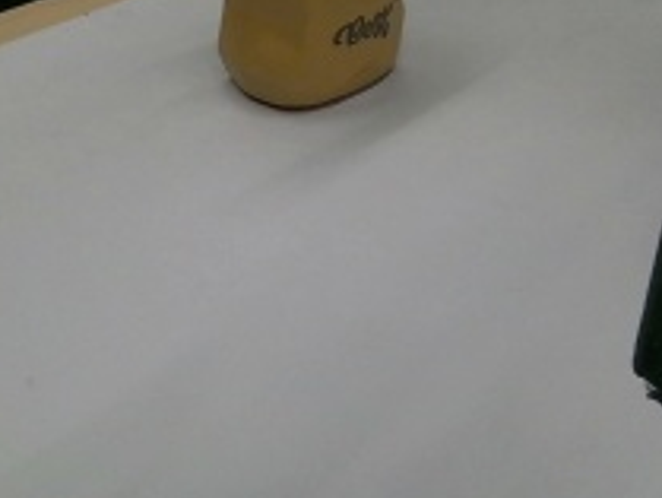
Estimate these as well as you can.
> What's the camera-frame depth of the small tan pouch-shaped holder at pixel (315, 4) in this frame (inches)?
Looks like 10.7 in.
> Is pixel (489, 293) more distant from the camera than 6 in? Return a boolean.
true
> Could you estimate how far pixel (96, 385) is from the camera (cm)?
I'd say 18.7 cm.
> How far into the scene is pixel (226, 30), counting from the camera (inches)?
The depth is 11.8 in.
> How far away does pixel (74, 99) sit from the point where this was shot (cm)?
Roughly 31.2 cm.
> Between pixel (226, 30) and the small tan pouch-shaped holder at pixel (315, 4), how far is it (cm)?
Just about 4.9 cm.
